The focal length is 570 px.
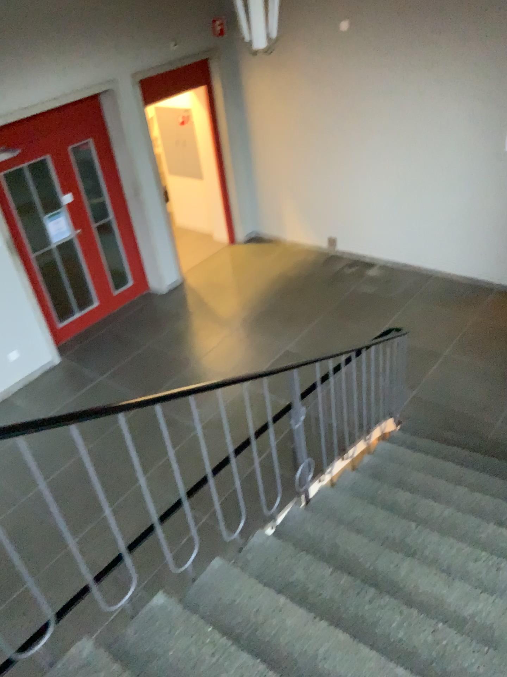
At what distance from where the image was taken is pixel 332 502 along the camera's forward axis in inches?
122

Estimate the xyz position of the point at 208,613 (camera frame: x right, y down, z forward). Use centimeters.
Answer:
(-17, 108, 217)

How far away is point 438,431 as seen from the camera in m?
4.43

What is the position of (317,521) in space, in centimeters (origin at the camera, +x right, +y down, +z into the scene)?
(33, 97, 290)

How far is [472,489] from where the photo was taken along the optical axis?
3.48 m

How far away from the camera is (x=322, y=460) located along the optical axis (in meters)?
4.02

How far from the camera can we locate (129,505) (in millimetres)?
4164

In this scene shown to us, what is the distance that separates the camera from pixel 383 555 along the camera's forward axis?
2656mm

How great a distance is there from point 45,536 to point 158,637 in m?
2.29

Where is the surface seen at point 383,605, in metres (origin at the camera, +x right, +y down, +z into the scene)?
(0.52, 1.10, 2.27)

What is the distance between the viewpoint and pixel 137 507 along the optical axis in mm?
4180

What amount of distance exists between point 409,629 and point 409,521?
2.95 feet

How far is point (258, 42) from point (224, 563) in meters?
3.59

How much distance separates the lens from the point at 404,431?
440 cm

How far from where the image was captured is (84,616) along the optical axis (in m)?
2.88

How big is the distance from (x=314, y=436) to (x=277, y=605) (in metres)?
2.24
